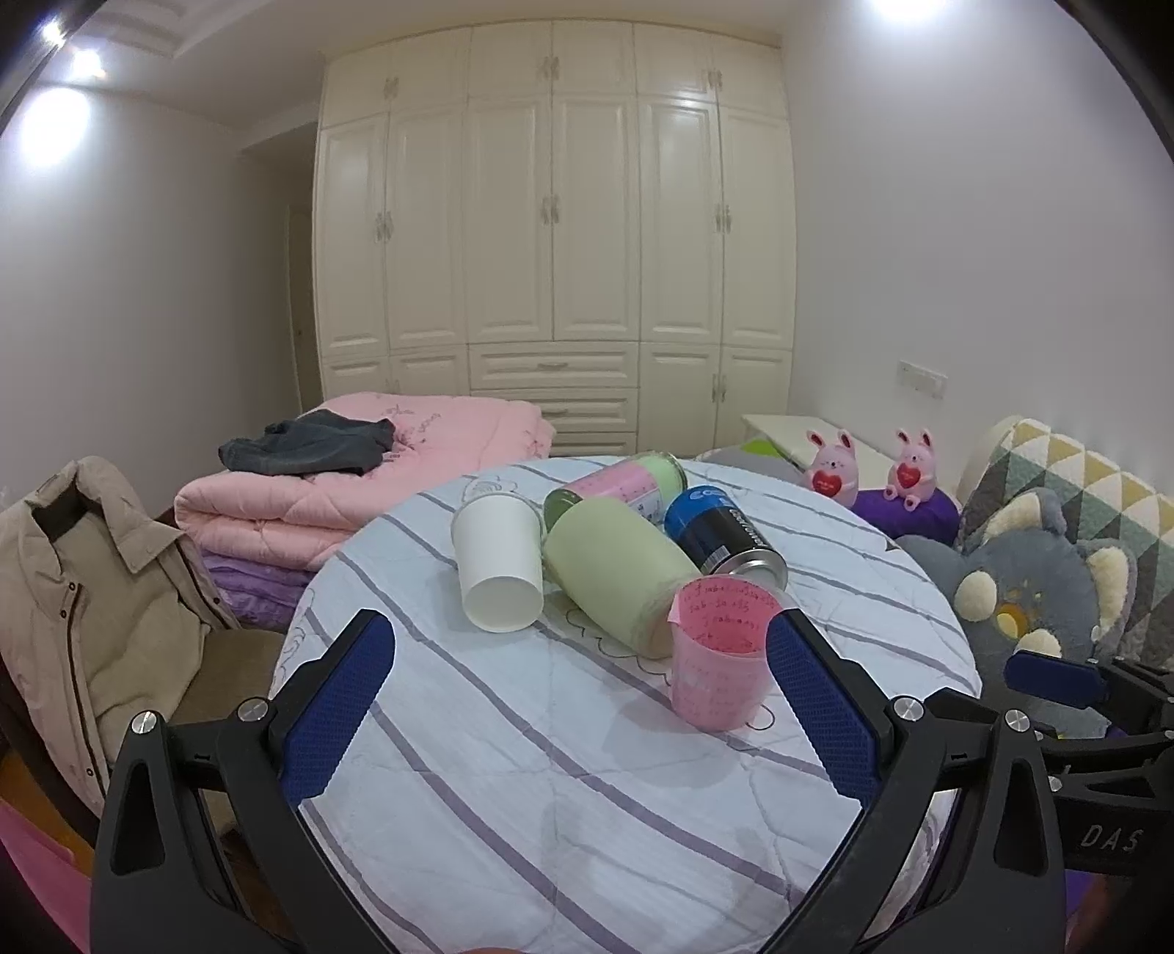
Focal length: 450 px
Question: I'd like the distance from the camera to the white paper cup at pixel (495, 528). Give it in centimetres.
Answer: 30.3

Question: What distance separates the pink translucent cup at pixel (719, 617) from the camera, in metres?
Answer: 0.241

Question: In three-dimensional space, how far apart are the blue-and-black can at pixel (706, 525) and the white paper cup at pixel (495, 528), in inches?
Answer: 5.8

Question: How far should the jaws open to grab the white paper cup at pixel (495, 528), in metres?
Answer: 0.055

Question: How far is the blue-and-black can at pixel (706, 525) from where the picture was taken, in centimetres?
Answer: 31.1

